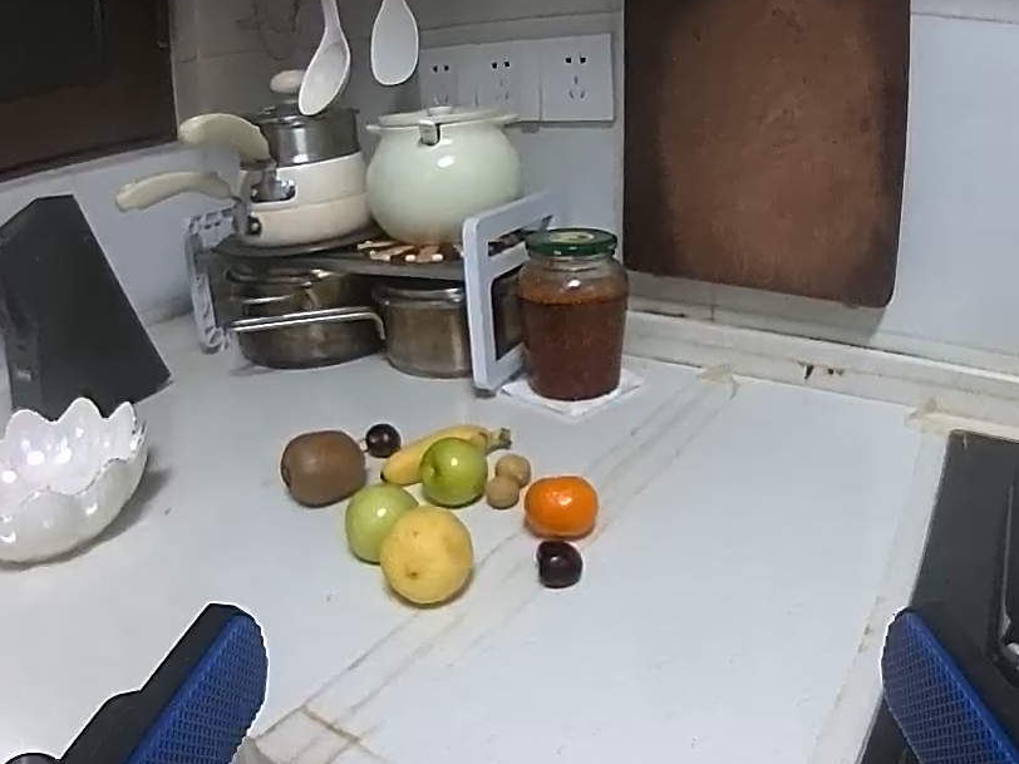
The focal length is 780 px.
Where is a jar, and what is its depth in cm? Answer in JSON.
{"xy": [571, 329], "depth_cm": 67.6}
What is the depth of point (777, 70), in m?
0.624
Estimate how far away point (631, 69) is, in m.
0.693
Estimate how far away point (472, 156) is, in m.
0.707
